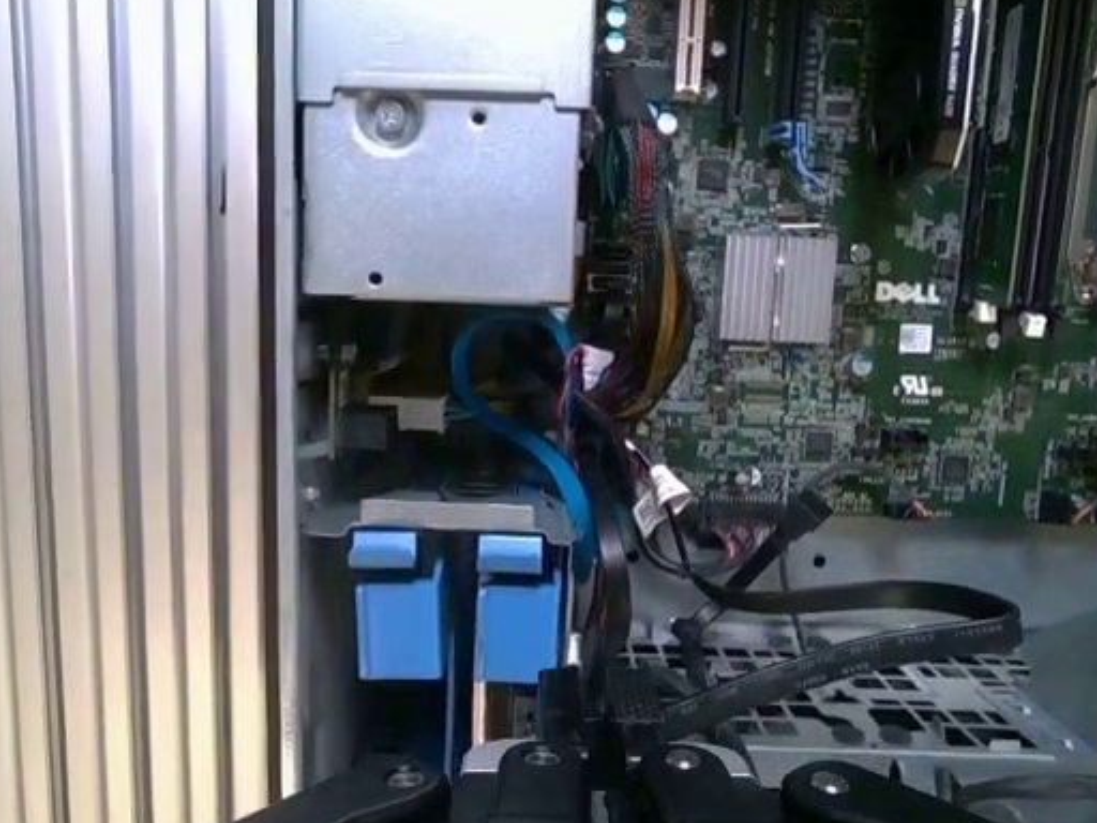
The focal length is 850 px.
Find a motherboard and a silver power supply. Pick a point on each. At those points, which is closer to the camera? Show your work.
Motherboard: pixel (845, 376), depth ~ 34.1 cm
Silver power supply: pixel (448, 155), depth ~ 19.0 cm
Compare the depths: 19.0 < 34.1
Closer: silver power supply
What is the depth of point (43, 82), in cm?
34.7
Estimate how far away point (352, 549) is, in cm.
20.9
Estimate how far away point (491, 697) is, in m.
0.227
